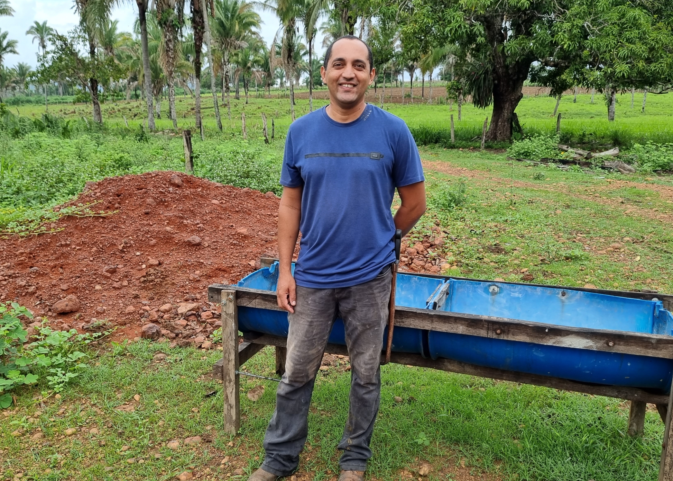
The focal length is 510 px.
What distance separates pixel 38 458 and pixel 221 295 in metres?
1.29

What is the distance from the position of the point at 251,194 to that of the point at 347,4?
49.0 feet

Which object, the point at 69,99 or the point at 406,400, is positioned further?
the point at 69,99

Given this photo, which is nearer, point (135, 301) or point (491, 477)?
point (491, 477)

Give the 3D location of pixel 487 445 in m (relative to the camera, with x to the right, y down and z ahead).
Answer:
(0.81, 1.11, 2.77)

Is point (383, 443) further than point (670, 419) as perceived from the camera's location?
Yes

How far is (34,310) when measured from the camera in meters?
4.27

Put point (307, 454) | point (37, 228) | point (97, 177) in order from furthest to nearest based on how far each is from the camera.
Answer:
1. point (97, 177)
2. point (37, 228)
3. point (307, 454)

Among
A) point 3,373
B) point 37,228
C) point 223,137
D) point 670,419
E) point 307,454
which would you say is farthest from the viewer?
point 223,137

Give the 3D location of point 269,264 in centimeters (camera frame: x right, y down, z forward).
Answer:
(-46, 16, 346)

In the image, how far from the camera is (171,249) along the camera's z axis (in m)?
5.51

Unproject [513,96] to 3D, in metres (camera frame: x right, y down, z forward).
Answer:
(6.34, -5.19, 18.29)

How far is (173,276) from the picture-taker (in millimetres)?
4972

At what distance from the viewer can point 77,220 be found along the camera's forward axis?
6.02 metres

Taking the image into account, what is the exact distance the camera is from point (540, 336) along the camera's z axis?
2.26 m

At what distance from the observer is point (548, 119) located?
93.1 ft

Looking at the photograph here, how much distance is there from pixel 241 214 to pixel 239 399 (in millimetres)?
4181

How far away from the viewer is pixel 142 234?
569cm

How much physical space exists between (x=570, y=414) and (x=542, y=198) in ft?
23.1

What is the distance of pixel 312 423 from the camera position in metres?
2.97

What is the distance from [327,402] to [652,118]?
31591 millimetres

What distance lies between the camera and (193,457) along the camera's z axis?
2711 mm

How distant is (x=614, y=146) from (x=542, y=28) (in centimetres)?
439
